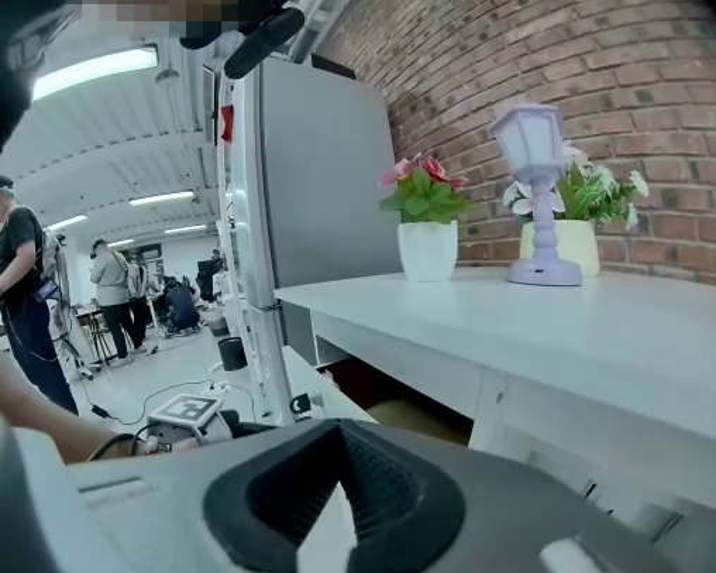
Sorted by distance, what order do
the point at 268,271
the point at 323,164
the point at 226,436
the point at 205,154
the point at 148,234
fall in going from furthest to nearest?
1. the point at 148,234
2. the point at 205,154
3. the point at 323,164
4. the point at 268,271
5. the point at 226,436

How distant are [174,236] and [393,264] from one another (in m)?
5.07

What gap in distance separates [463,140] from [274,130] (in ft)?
1.89

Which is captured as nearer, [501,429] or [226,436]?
[501,429]

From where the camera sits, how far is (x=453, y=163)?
65.3 cm

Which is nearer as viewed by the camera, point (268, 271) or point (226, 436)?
point (226, 436)

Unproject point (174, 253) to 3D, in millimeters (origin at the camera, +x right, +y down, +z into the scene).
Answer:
(-3914, -840, 3673)

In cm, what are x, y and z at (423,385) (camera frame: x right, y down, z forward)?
(6.1, 8.8, 17.7)

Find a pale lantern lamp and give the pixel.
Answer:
[536, 143]

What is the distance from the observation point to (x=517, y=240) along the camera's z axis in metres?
0.53

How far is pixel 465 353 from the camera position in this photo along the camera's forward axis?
0.08 m

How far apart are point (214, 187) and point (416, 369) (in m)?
4.81

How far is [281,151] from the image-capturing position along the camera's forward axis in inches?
21.43

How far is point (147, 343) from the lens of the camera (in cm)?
238.3

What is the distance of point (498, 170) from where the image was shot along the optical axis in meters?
0.54

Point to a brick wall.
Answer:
(563, 54)

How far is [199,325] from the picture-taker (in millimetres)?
3193

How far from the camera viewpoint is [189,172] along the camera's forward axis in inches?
115.08

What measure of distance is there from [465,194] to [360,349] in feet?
2.08

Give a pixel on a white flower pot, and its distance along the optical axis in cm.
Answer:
(424, 249), 24.0 cm
